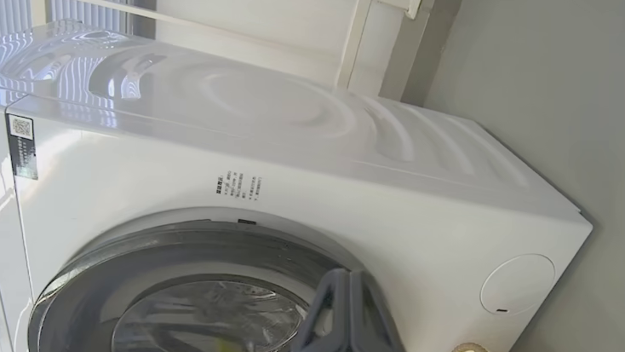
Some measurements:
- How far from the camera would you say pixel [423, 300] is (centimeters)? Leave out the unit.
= 52
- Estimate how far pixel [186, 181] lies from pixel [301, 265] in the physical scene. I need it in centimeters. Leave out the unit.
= 14
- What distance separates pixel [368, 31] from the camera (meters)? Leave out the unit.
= 1.09
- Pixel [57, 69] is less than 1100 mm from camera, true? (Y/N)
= Y.
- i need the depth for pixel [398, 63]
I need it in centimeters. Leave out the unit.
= 108
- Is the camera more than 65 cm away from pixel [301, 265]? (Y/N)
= N.
